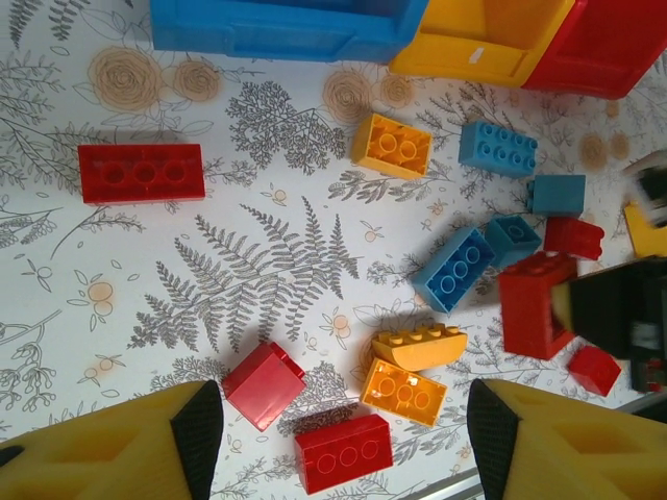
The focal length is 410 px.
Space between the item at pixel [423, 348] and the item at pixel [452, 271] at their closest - 0.008 m
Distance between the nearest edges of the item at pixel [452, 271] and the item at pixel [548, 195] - 0.064 m
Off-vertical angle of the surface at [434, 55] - 44 degrees
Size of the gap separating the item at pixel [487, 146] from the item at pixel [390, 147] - 0.046 m
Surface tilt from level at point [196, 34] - 88 degrees
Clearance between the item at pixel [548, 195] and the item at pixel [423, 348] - 0.130 m
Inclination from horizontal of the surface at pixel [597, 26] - 85 degrees
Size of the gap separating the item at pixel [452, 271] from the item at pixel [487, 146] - 0.053 m
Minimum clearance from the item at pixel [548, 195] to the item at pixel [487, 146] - 0.013 m
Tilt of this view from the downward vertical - 21 degrees
